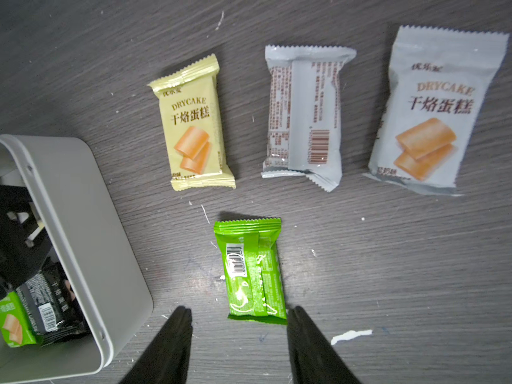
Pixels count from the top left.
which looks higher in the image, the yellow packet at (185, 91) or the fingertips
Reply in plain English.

The yellow packet at (185, 91) is higher in the image.

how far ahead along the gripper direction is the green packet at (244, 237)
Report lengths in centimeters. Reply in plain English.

The fingertips would come level with the green packet at (244, 237) after a forward move of 7.8 cm.

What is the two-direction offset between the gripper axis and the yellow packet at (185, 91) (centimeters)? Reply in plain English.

The in-plane displacement from the gripper axis to the yellow packet at (185, 91) amounts to 4.6 cm to the left and 7.9 cm up.

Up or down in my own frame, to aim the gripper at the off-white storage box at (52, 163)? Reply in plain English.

In the end effector's frame, pointing straight at the off-white storage box at (52, 163) requires the gripper to move up.

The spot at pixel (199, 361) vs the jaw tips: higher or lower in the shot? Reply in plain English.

The spot at pixel (199, 361) is lower in the shot.

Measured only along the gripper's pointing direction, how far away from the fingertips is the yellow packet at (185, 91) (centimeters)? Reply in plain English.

Along the tool axis, the yellow packet at (185, 91) sits beyond the tool tip by 10.9 cm.

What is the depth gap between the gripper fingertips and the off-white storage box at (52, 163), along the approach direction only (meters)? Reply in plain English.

The along-axis distance from the fingertips to the off-white storage box at (52, 163) works out to 0.096 m.

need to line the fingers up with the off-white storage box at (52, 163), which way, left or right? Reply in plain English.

Relative to my fingers, the off-white storage box at (52, 163) is on my left.

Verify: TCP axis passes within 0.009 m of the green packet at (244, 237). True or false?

false

